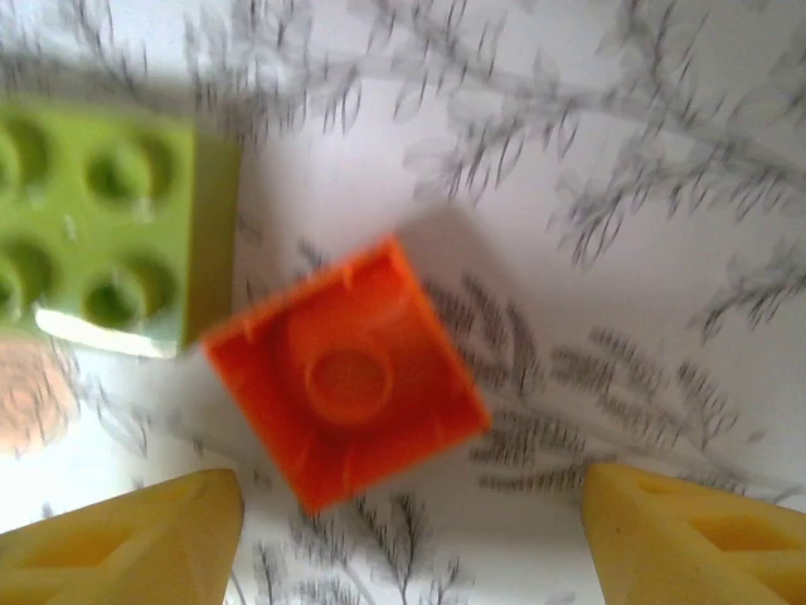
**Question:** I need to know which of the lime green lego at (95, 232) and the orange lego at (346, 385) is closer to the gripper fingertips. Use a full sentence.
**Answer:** For the lime green lego at (95, 232) versus the orange lego at (346, 385), the item nearer the tool tip is the orange lego.

